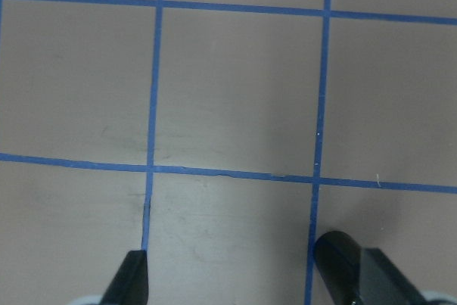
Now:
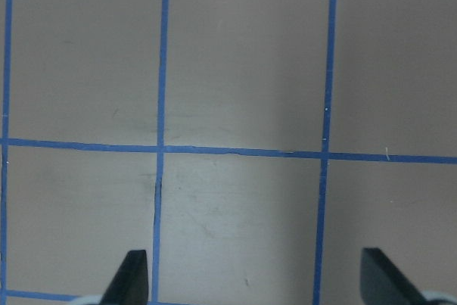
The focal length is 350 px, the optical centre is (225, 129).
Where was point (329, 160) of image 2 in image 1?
[320, 185]
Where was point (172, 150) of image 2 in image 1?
[162, 170]
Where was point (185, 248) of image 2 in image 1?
[172, 271]
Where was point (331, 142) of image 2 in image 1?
[323, 167]
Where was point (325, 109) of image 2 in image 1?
[317, 134]
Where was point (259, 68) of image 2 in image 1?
[253, 90]
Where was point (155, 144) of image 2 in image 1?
[145, 163]
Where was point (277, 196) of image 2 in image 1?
[267, 220]
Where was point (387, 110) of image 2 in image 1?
[379, 136]
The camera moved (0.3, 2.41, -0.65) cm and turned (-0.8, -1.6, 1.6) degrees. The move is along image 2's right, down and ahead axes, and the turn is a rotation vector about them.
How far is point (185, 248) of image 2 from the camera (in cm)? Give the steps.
Same point in image 1: (172, 271)
Lens distortion: small
With the camera's turn undone = (172, 271) rotated by (0.8, 1.6, -1.6) degrees = (186, 266)
Shift in y = 266 - 248 = 18 px
Pixels from centre = 266 - 129 = 137 px
Depth = (focal length * move down - pixels from centre * move ahead) / shift = (350 * 2.41 - 137 * (-0.65)) / 18 = (843.5 - (-89.05)) / 18 = 932.55 / 18 = 51.8 cm
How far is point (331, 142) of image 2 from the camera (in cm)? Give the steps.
Same point in image 1: (323, 167)
Lens distortion: small
With the camera's turn undone = (323, 167) rotated by (0.8, 1.6, -1.6) degrees = (334, 159)
Shift in y = 159 - 142 = 17 px
Pixels from centre = 159 - 129 = 30 px
Depth = (focal length * move down - pixels from centre * move ahead) / shift = (350 * 2.41 - 30 * (-0.65)) / 17 = (843.5 - (-19.5)) / 17 = 863 / 17 = 50.8 cm
